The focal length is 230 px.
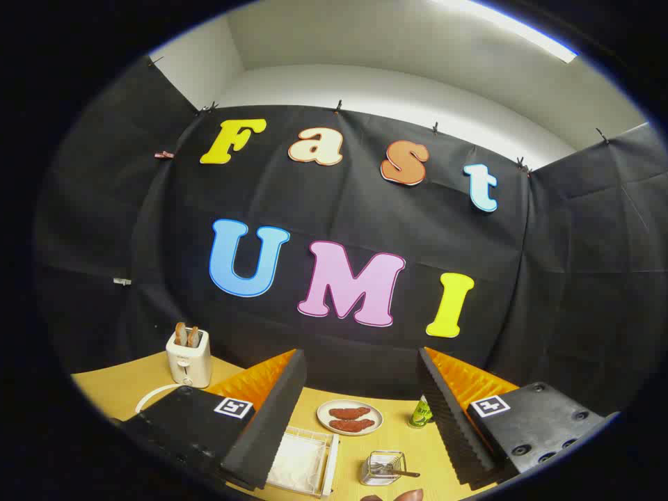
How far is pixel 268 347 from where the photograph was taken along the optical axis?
2.546ft

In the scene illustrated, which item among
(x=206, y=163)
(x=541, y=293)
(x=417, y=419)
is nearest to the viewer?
(x=417, y=419)

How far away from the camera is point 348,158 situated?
0.85m

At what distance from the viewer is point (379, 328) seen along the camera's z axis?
0.77 metres

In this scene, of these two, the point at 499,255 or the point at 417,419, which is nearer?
the point at 417,419

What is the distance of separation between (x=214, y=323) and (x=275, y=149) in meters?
0.86

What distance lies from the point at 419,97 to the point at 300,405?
1.73 m

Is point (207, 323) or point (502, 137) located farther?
point (502, 137)

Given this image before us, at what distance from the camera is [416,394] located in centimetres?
72.0

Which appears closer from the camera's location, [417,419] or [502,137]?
[417,419]

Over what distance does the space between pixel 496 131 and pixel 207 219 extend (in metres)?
1.61

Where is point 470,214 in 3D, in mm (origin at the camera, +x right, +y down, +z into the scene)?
(556, -178, 814)

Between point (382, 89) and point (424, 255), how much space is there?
1.11 meters

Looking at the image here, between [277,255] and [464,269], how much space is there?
71.8 centimetres

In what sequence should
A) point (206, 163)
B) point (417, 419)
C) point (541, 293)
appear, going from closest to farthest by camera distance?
1. point (417, 419)
2. point (541, 293)
3. point (206, 163)

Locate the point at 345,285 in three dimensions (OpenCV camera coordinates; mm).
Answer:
(39, 142, 795)

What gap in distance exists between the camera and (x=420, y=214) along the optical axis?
0.82m

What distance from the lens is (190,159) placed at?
88.9cm

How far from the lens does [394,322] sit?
77.5 cm

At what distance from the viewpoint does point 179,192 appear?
869 millimetres

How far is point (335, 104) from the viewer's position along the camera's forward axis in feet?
3.11

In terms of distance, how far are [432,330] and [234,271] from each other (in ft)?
2.63

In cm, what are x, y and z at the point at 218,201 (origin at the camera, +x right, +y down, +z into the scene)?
(-49.1, -23.6, 85.1)
